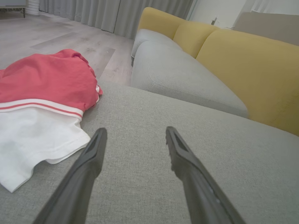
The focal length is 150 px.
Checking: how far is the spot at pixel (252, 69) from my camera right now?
36.2 inches
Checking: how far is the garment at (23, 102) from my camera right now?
7.7 inches
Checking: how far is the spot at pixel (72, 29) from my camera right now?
99.2 inches
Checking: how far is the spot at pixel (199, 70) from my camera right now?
38.5 inches
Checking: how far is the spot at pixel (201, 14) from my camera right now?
104.4 inches
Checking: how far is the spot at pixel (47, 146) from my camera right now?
7.2 inches
